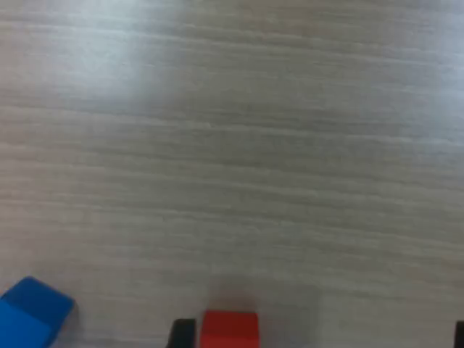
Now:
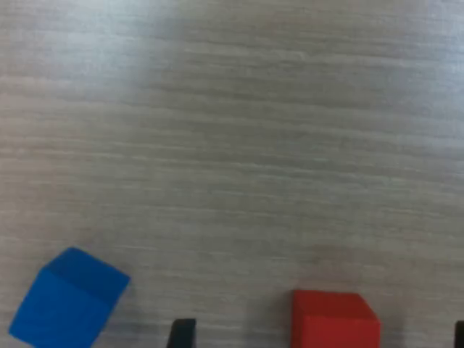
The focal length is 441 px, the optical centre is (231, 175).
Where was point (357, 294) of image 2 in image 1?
[255, 313]
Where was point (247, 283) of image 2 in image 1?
[169, 304]
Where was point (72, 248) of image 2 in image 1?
[27, 277]
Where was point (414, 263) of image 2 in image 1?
[300, 288]
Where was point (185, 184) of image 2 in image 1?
[118, 226]
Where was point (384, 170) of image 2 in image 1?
[275, 215]
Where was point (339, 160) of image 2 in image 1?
[240, 207]
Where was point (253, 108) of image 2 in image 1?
[171, 166]
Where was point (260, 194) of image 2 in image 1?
[178, 234]
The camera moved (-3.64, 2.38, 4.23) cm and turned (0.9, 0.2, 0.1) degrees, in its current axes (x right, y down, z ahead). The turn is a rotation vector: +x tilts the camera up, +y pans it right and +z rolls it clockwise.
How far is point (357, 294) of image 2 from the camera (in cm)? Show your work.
In image 1: (255, 313)
Lens distortion: small
Corrected for the turn = (255, 313) rotated by (-0.9, -0.2, -0.1) degrees = (254, 321)
Disparity in x = 254 - 357 = -103 px
Pixels from centre = 254 - 231 = 23 px
Depth = (focal length * move right - pixels from centre * move ahead) / disparity = (441 * (-3.64) - 23 * 4.23) / (-103) = (-1605.24 - 97.29) / (-103) = -1702.53 / (-103) = 16.5 cm
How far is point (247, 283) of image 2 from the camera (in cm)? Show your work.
In image 1: (169, 304)
Lens distortion: small
Corrected for the turn = (169, 304) rotated by (-0.9, -0.2, -0.1) degrees = (167, 312)
Disparity in x = 167 - 247 = -80 px
Pixels from centre = 167 - 231 = -64 px
Depth = (focal length * move right - pixels from centre * move ahead) / disparity = (441 * (-3.64) - (-64) * 4.23) / (-80) = (-1605.24 - (-270.72)) / (-80) = -1334.52 / (-80) = 16.7 cm
